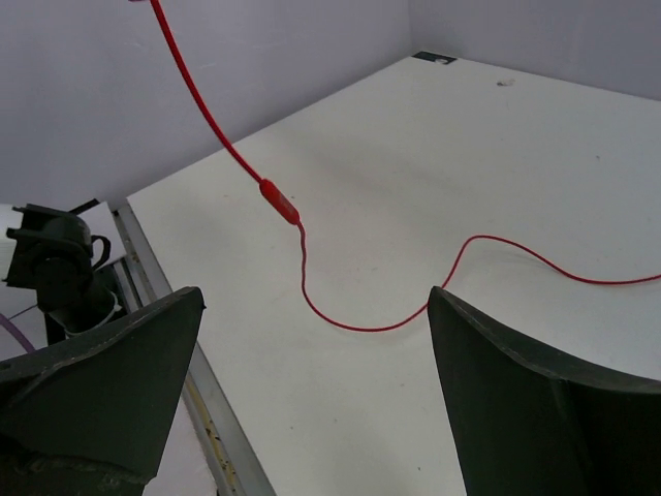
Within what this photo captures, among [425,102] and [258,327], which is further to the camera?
[425,102]

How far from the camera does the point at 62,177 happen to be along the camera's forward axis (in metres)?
0.668

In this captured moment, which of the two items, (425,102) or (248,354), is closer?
(248,354)

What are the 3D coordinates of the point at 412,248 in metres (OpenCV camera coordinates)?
(0.095, -0.007, 0.470)

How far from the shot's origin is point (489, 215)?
1.580ft

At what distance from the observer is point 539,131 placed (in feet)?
1.906

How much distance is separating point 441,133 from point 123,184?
0.562 m

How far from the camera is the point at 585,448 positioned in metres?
0.062

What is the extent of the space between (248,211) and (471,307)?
50.7 cm

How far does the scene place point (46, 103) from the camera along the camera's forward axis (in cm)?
60.9

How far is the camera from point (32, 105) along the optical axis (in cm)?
60.1

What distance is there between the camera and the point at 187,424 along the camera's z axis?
371mm

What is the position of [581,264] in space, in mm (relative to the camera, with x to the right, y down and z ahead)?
(252, 10, 403)

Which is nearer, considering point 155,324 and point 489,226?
point 155,324

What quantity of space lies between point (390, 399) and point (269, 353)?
13.2cm

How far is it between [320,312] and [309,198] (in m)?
0.211

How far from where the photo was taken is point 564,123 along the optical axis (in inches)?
22.91
